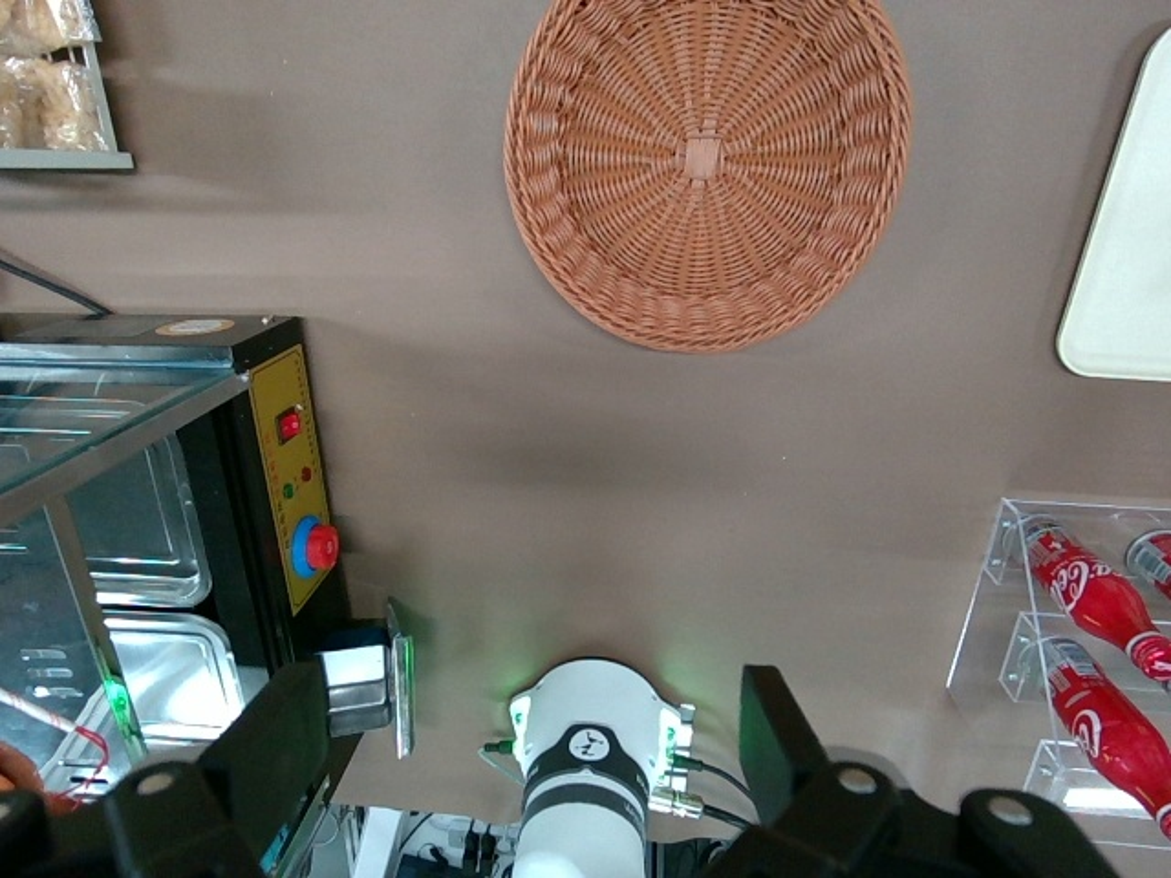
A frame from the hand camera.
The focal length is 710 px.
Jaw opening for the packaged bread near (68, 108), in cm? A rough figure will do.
5 centimeters
